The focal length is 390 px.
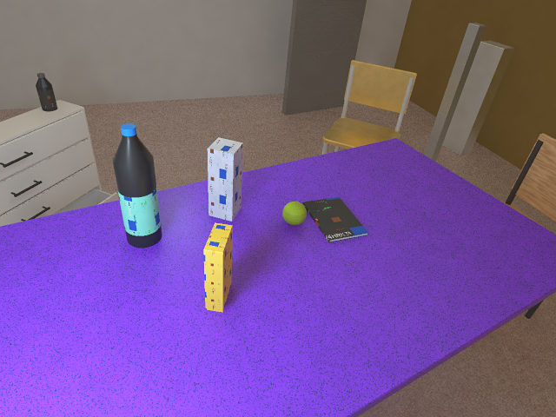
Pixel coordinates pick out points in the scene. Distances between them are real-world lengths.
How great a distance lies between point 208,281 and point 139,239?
0.901ft

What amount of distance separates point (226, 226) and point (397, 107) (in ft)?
6.90

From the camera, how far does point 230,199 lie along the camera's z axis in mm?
1069

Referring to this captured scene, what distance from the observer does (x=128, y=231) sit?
38.36 inches

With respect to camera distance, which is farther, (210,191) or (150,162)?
(210,191)

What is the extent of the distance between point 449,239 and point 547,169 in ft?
3.50

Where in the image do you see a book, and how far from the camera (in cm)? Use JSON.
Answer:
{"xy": [334, 219], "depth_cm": 114.8}

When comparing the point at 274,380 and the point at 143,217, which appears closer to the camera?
the point at 274,380

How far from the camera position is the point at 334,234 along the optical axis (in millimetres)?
1090

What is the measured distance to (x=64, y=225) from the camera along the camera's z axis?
103.9cm

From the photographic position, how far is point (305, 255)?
3.366ft

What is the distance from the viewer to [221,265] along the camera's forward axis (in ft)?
2.54

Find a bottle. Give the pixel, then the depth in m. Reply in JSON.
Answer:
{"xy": [137, 189], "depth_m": 0.894}

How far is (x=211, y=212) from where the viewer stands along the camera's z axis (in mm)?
1115

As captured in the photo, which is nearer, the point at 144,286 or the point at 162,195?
the point at 144,286

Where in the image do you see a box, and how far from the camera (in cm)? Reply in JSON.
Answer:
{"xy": [225, 178], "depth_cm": 103.5}

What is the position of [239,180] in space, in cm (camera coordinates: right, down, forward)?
(-10.7, -7.7, 108.5)

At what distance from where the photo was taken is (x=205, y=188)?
123.1 centimetres

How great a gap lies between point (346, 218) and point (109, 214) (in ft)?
2.19

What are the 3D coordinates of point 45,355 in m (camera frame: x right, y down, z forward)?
(-0.438, 0.277, 0.742)
